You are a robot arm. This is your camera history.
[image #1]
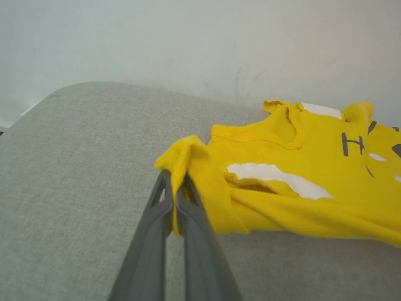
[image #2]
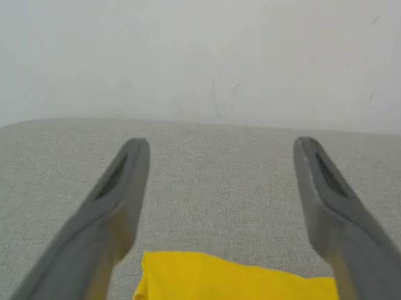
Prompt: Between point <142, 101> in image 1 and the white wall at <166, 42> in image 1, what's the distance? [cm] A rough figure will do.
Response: Around 19 centimeters.

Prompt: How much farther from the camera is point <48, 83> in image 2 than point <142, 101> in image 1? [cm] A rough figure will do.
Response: 31 centimeters.

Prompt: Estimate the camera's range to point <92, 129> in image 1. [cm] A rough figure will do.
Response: Around 22 centimeters.

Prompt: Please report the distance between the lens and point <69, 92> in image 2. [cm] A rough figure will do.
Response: Around 60 centimeters.

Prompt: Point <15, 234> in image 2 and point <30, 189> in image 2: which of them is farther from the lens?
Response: Point <30, 189> in image 2.

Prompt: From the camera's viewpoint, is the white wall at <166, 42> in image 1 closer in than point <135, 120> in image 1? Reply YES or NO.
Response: NO.

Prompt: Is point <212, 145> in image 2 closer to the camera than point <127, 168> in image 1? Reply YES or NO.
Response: NO.

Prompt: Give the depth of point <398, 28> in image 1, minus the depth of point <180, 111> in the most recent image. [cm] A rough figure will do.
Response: -27 centimeters.

